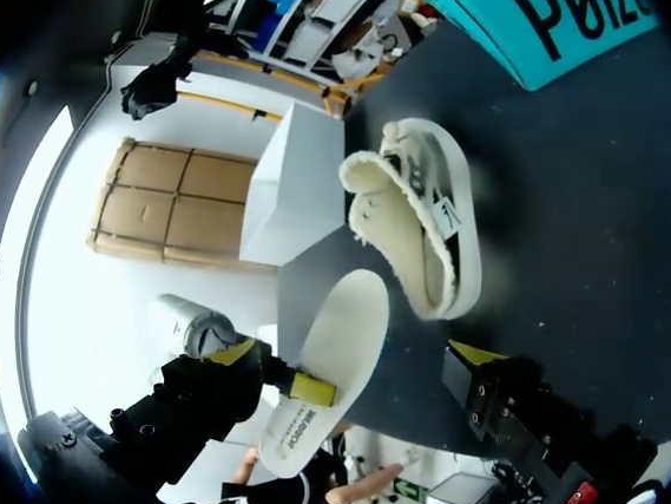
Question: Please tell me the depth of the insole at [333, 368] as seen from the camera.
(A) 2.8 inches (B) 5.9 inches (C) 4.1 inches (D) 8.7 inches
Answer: D

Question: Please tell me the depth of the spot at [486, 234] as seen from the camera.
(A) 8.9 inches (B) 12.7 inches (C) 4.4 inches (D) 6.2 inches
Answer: A

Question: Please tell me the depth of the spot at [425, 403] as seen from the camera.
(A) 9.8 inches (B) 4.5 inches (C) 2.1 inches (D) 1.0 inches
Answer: A

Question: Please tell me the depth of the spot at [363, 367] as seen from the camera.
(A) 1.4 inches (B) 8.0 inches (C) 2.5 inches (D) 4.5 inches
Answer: B

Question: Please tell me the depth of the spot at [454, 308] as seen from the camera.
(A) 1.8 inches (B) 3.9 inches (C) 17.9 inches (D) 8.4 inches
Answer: D

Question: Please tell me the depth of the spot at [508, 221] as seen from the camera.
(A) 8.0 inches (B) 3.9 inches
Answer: A

